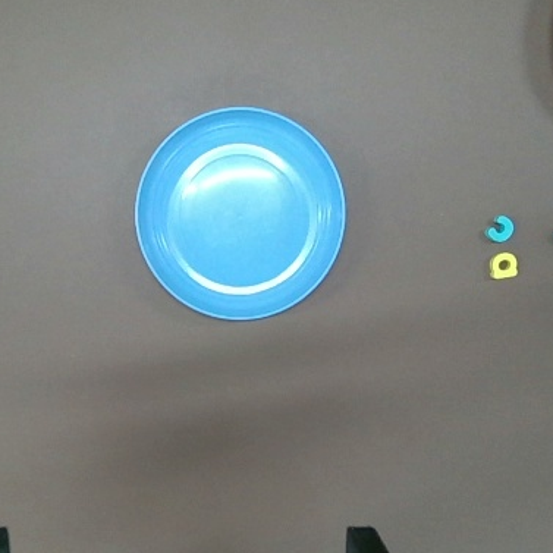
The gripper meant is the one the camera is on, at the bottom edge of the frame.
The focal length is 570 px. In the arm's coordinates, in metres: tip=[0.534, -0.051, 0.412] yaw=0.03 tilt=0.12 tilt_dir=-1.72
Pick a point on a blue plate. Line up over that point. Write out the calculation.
Blue plate: at (242, 197)
Spot straight below the gripper: (213, 305)
Error right in the image ≈ 0.031 m
Error up in the image ≈ 0.102 m
Image right, in the arm's axes = (cos(yaw), sin(yaw)) = (cos(0.03), sin(0.03)) = (1.000, 0.030)
Image up, in the arm's axes = (-sin(yaw), cos(yaw)) = (-0.030, 1.000)
Move = error right · image right + error up · image up = 0.031 · (1.000, 0.030) + 0.102 · (-0.030, 1.000) = (0.028, 0.103) m
New position = tip + move = (0.534, -0.051) + (0.028, 0.103) = (0.562, 0.052) m
Distance to move = √(0.028² + 0.103²) = 0.107 m
Lined up to begin with (within 0.02 m)? 0.107 ≥ 0.02, so no
